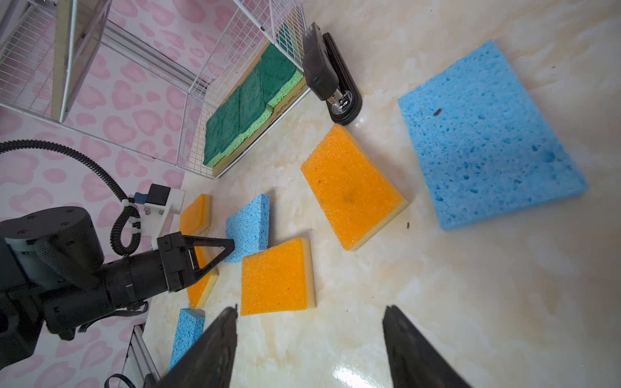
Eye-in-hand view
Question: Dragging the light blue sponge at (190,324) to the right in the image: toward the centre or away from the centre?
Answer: toward the centre

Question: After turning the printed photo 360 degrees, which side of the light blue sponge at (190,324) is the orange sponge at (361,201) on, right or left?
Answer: right

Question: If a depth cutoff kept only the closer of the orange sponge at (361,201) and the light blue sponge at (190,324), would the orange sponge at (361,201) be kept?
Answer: yes

